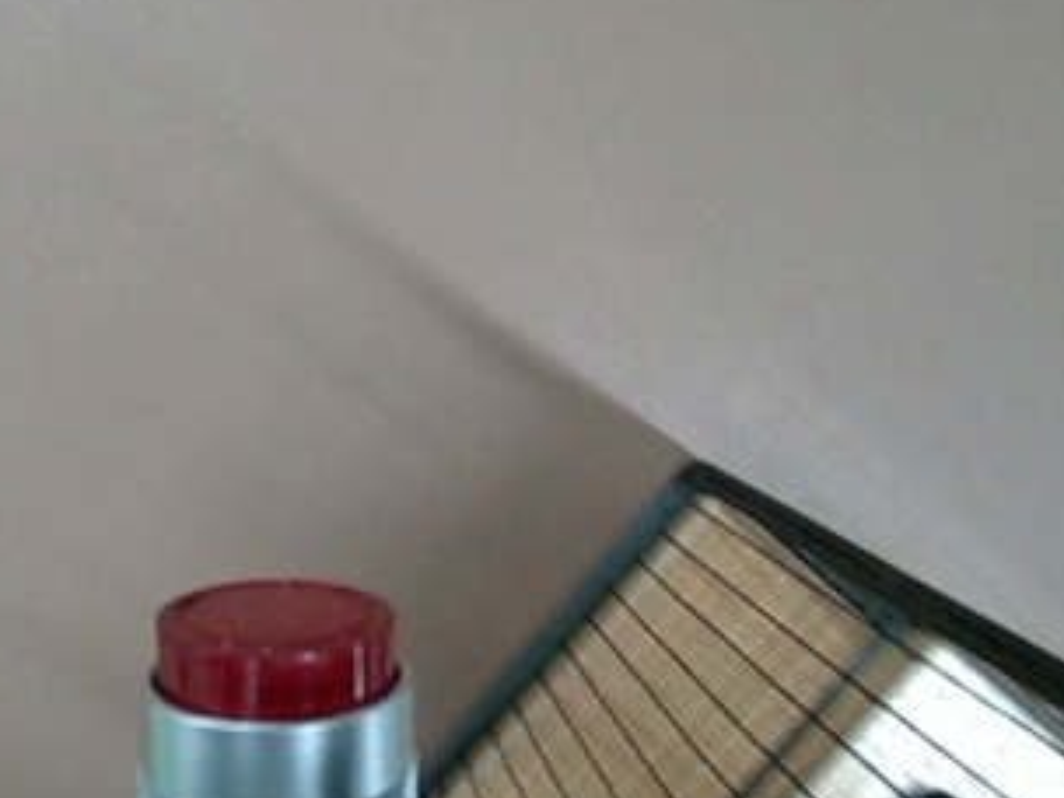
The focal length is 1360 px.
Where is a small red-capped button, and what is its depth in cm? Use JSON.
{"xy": [271, 652], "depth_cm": 13.5}
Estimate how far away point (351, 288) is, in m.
0.435
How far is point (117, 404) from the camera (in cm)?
43.5
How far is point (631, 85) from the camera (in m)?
0.430
